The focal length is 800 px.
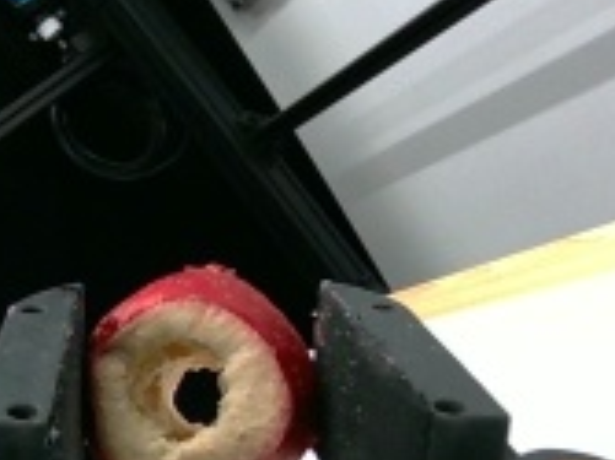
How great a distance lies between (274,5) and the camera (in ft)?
5.661

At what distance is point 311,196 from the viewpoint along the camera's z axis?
161.4 cm

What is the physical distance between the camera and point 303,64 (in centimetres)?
174.4

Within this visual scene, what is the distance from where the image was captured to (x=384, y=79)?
1729mm

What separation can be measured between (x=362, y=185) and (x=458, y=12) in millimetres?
670

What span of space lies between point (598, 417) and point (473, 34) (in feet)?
4.415

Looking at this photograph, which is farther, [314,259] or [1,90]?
[314,259]

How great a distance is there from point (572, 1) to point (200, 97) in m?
0.645

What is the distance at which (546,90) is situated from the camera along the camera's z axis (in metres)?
1.591

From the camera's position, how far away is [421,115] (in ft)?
5.655

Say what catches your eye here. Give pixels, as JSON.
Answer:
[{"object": "cored red fruit slice", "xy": [200, 391]}]

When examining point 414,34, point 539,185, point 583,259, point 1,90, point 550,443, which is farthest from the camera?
point 539,185

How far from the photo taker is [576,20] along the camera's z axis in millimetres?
1521

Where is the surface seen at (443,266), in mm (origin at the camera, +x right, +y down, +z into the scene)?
(284, 84, 1842)

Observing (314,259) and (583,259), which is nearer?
(583,259)

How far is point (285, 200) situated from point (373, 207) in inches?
14.57

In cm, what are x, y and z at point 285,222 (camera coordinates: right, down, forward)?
(-4.7, -1.2, 154.0)

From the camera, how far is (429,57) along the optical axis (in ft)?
5.467
